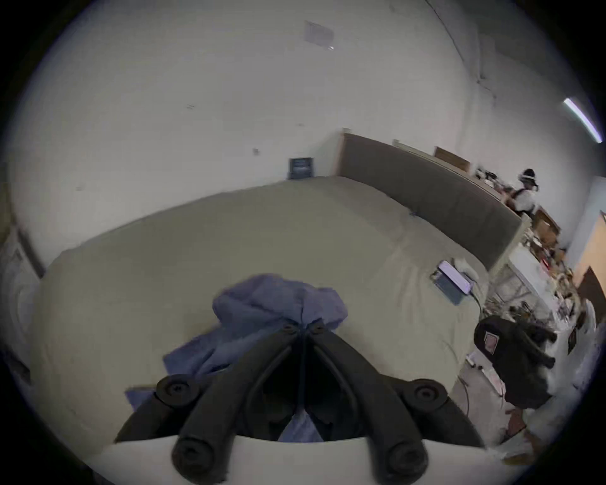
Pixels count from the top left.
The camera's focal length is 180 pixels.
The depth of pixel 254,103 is 702 mm.
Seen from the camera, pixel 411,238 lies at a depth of 639 mm.
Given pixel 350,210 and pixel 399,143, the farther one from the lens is pixel 399,143.
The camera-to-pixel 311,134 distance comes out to 993 mm.
